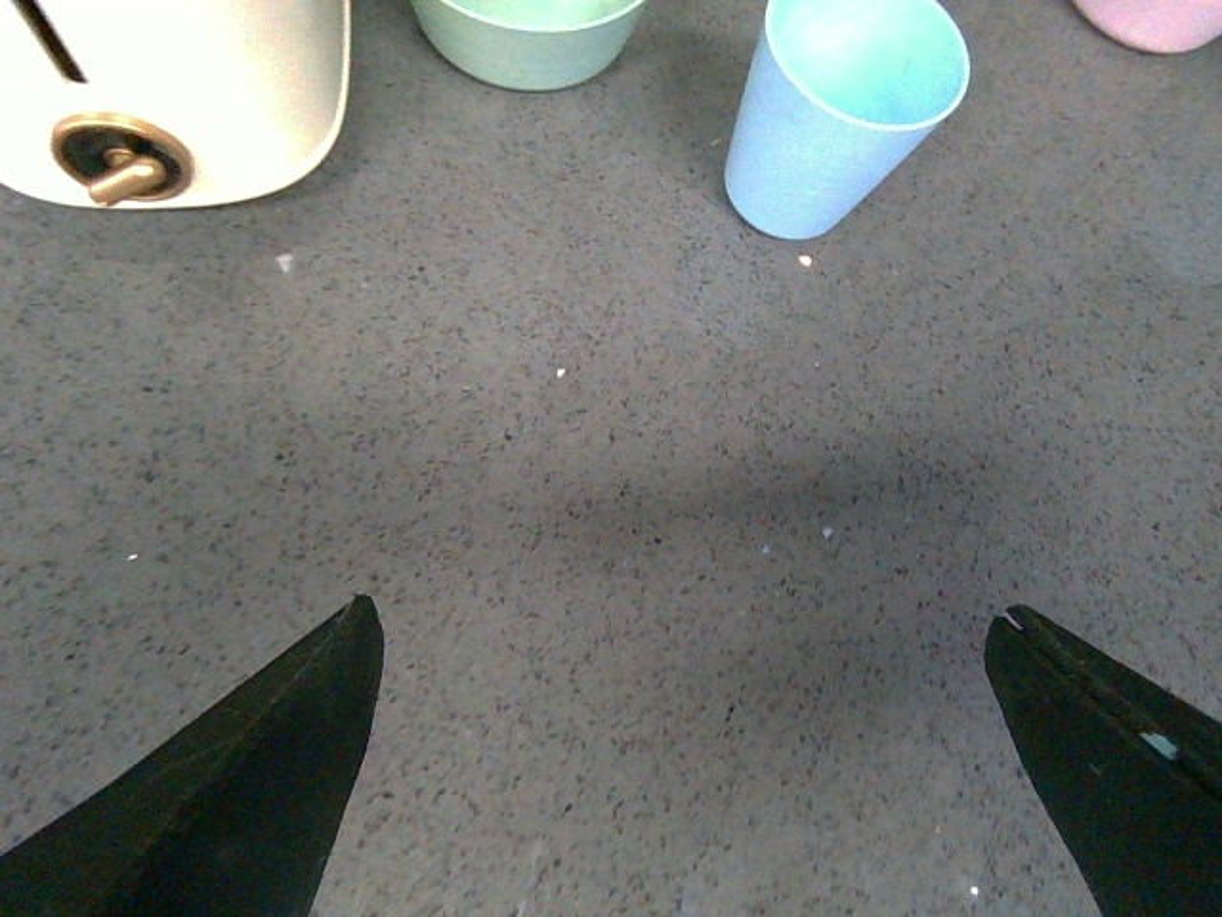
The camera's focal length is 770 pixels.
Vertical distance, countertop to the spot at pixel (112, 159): 4.7 centimetres.
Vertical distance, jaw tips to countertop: 16.8 centimetres.
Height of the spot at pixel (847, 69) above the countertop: 5.1 centimetres.
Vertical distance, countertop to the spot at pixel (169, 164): 4.5 centimetres.
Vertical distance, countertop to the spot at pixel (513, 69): 2.0 centimetres.
